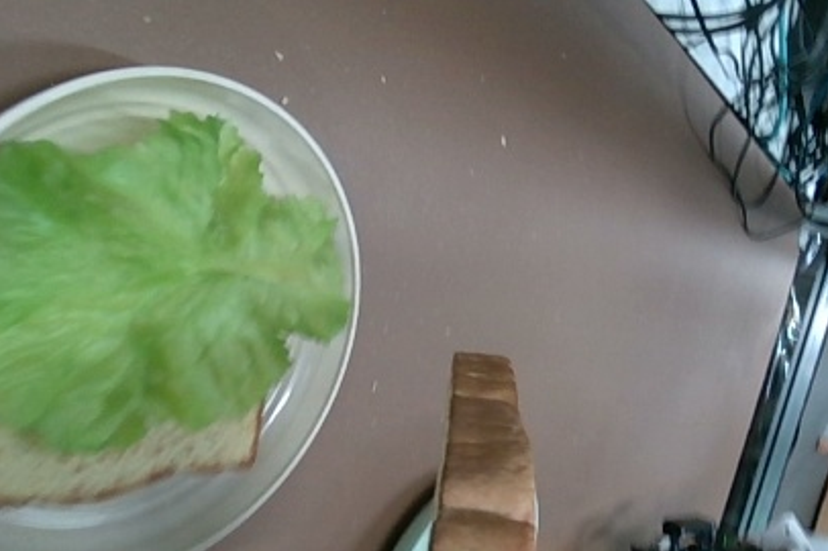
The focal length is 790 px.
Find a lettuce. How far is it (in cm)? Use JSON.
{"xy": [139, 294], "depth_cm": 29.2}
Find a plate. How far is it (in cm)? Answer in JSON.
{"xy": [113, 543], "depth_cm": 32.2}
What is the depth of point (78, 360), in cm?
27.9
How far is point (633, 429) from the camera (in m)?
0.917
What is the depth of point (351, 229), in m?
0.395
